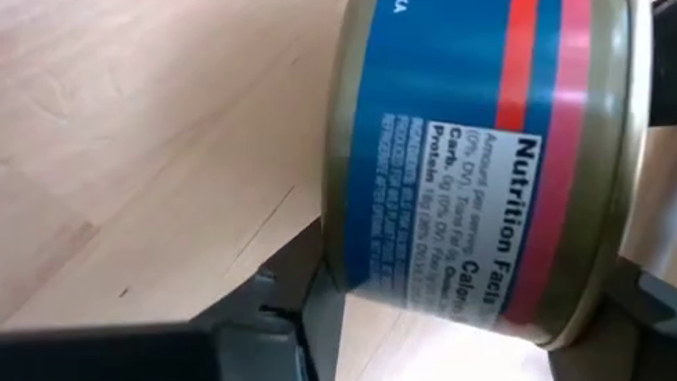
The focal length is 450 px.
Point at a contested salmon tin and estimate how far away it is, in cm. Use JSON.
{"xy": [490, 107], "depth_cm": 6.7}
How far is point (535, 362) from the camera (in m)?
0.232
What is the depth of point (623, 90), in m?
0.065
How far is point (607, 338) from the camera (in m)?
0.067
